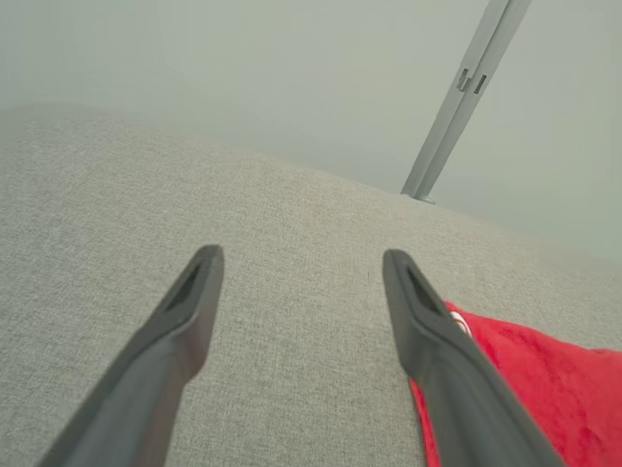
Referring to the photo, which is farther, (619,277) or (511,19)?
(511,19)

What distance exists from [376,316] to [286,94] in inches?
21.68

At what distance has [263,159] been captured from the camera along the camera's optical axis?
0.464 m

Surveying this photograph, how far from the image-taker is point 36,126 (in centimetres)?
37.8

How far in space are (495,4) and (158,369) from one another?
30.77 inches

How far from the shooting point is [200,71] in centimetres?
70.1

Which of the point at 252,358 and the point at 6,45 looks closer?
the point at 252,358

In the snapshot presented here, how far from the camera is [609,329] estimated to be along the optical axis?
0.363 m

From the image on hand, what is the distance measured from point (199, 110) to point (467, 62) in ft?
1.603

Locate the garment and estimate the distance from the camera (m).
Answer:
(584, 416), 0.234 m

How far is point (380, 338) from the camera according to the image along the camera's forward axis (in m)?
0.264

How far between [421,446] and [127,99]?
749mm

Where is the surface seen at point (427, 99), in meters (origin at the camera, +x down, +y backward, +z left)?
(-0.245, -0.733, -0.213)

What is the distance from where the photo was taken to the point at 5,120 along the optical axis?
0.371 m

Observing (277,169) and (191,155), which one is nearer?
(191,155)

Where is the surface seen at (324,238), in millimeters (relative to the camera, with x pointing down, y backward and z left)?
(4, -343, -12)

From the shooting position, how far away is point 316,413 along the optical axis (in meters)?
0.210

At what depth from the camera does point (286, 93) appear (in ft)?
2.372
